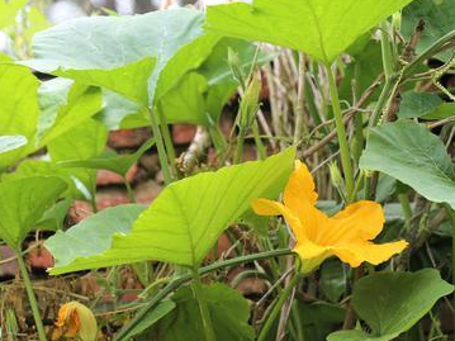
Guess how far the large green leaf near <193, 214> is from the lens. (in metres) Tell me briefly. Close to 1.23 m.
